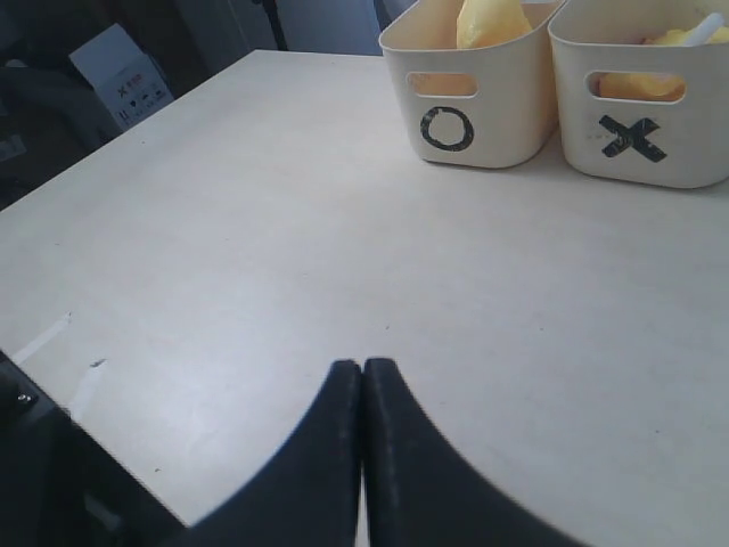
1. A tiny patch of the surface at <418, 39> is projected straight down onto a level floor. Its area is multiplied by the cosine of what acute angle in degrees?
About 83 degrees
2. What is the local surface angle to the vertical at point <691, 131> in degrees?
About 5 degrees
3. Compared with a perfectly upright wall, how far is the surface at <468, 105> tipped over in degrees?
About 7 degrees
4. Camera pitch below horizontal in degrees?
About 41 degrees
